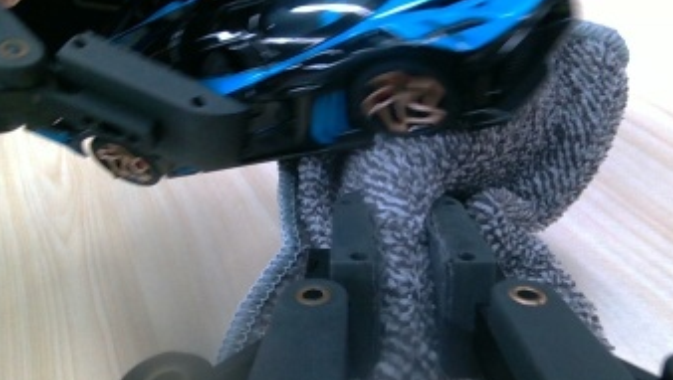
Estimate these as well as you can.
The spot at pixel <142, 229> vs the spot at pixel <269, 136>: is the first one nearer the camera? no
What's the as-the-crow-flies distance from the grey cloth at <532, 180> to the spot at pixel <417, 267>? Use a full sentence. Measured point to point, the grey cloth at <532, 180> and the spot at pixel <417, 267> are 4.6 centimetres apart.
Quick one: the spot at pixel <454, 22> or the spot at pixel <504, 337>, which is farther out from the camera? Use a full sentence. Of the spot at pixel <504, 337> and the spot at pixel <454, 22>, the one sitting further away is the spot at pixel <454, 22>.
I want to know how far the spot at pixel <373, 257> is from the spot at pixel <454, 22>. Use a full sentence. A straight line from the spot at pixel <373, 257> to the spot at pixel <454, 22> would be 5.3 centimetres long.
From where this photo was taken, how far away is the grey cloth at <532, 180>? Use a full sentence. The grey cloth at <532, 180> sits 11.1 centimetres from the camera.
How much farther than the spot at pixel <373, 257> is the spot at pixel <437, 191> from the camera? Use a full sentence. Taking the spot at pixel <373, 257> as the reference, the spot at pixel <437, 191> is farther away by 2.2 centimetres.
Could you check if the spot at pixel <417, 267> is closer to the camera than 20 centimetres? yes
